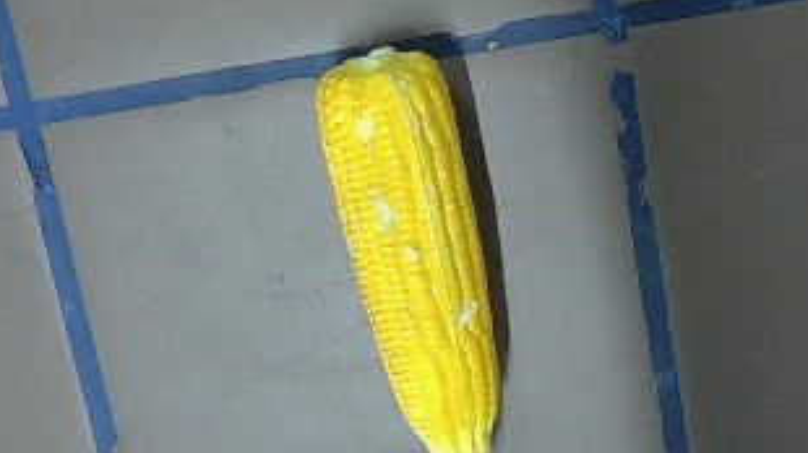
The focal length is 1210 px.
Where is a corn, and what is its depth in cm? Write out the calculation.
Location: (384, 102)
Edges: (361, 286), (483, 259)
Size in pixels = √((483 − 361)² + (286 − 259)²) = 125 px
Actual size ≈ 4.8 cm
Distance from the camera = focal length × actual size ÷ size in pixels = 1210 × 4.8 ÷ 125 = 46.5 cm
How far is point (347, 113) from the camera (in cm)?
44.6
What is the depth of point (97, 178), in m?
0.493
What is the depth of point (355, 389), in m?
0.514
